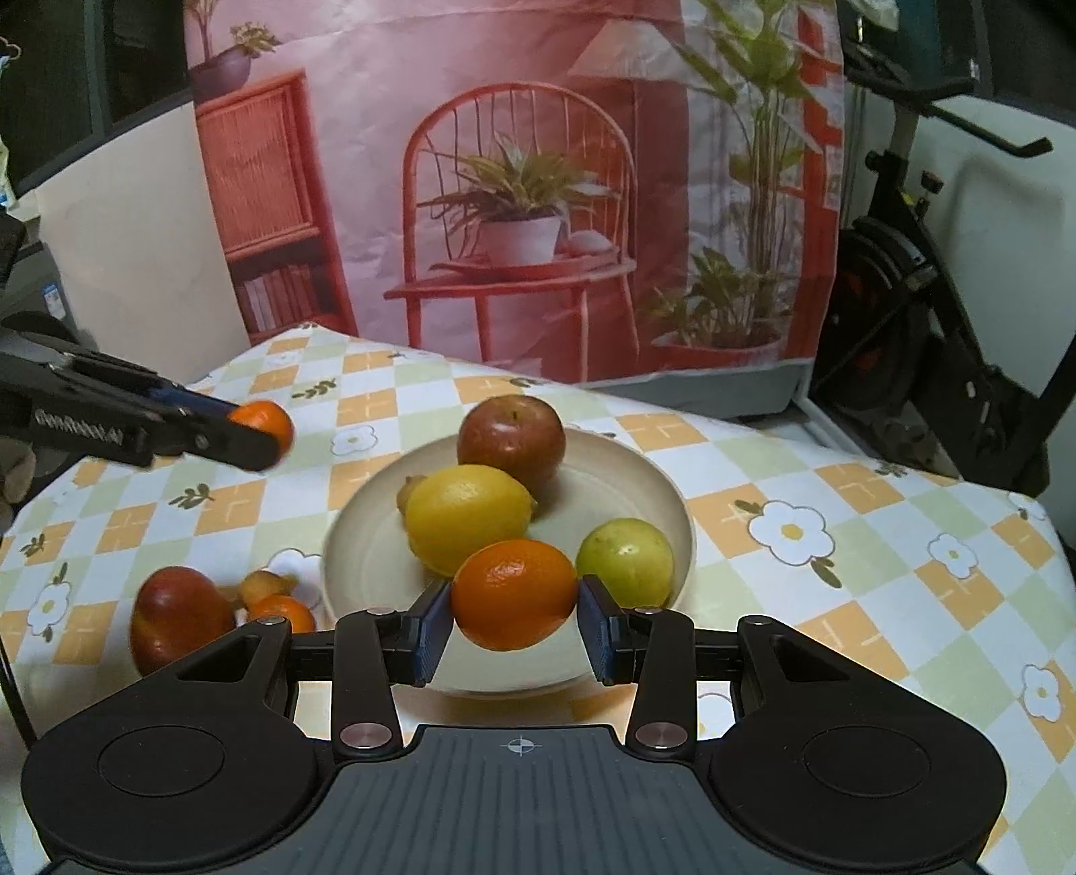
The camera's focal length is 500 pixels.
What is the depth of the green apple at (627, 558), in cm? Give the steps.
Real size ≈ 4.6 cm
Edges: (591, 532), (671, 590)
Size in the image = √((671 − 591)² + (590 − 532)²) = 99 px
Distance = focal length × real size ÷ size in the image = 500 × 4.6 ÷ 99 = 23.2 cm
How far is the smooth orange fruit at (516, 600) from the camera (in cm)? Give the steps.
Real size ≈ 3.0 cm
Edges: (497, 543), (531, 645)
Size in the image = √((531 − 497)² + (645 − 543)²) = 108 px
Distance = focal length × real size ÷ size in the image = 500 × 3.0 ÷ 108 = 13.9 cm
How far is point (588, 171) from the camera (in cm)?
75.8
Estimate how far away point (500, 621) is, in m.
0.129
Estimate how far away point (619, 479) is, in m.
0.301
